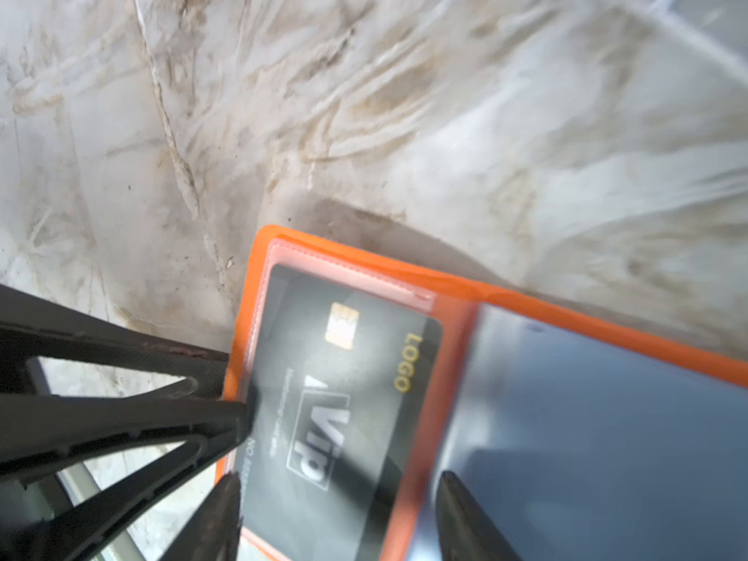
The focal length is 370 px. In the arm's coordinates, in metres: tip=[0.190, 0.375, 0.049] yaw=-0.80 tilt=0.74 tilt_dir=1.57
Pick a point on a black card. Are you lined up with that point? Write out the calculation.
Black card: pixel (332, 412)
Going straight down, the gripper lands at: (358, 473)
Gap right in the image ≈ -0.007 m
Gap up in the image ≈ 0.015 m
Image right, in the arm's axes = (cos(yaw), sin(yaw)) = (cos(-0.80), sin(-0.80)) = (0.697, -0.717)
Image up, in the arm's axes = (-sin(yaw), cos(yaw)) = (0.717, 0.697)
Move = gap right × image right + gap up × image up = -0.007 × (0.697, -0.717) + 0.015 × (0.717, 0.697) = (0.006, 0.015) m
New position = tip + move = (0.190, 0.375) + (0.006, 0.015) = (0.196, 0.390) m
Distance to move = √(0.006² + 0.015²) = 0.016 m
Lined up (within 0.02 m)? 0.016 < 0.02, so yes
